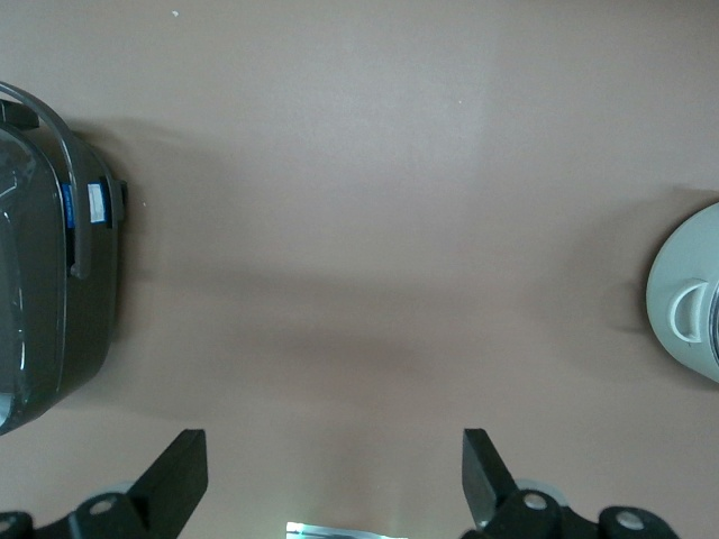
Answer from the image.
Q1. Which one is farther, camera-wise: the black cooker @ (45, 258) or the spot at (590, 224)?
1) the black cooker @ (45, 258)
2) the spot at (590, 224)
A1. 2

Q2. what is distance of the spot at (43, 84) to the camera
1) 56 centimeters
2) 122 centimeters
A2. 1

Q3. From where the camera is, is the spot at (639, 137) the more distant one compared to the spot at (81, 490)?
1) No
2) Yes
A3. 1

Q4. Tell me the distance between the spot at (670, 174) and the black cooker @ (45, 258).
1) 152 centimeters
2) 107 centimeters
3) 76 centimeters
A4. 3

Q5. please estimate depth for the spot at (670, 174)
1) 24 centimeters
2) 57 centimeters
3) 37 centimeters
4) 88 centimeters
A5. 2

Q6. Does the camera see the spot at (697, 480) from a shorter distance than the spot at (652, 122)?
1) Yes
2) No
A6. 2

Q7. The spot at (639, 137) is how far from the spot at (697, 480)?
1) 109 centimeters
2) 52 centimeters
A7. 2

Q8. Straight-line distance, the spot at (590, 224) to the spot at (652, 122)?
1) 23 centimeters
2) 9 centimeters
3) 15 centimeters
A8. 3

